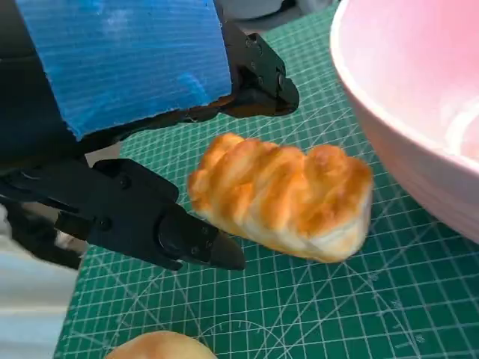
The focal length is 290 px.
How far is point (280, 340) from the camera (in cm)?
14.4
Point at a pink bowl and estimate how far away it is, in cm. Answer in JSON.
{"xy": [406, 55], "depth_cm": 15.9}
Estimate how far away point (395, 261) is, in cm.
14.6
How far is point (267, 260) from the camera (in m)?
0.173
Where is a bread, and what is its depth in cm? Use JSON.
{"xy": [295, 202], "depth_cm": 14.3}
